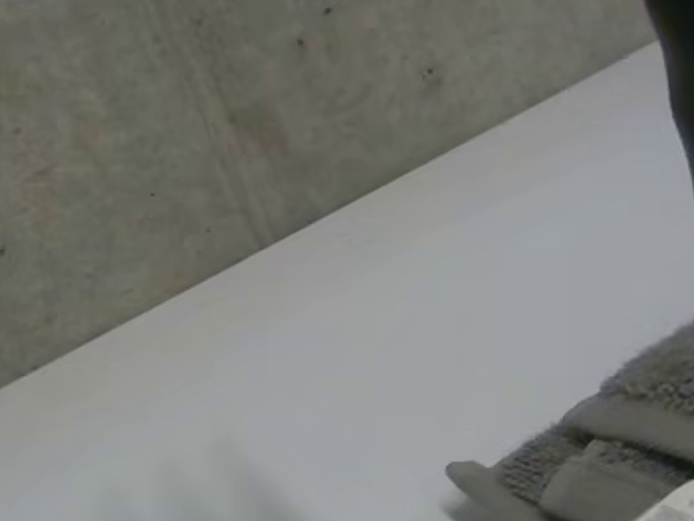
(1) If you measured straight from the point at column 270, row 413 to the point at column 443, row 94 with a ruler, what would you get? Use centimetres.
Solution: It comes to 45.3 cm.
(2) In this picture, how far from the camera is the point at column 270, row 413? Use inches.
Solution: That's 15.2 in.
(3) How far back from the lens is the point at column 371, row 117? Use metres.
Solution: It's about 0.722 m away.
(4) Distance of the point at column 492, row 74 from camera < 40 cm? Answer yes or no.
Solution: no
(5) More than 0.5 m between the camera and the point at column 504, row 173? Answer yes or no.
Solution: yes
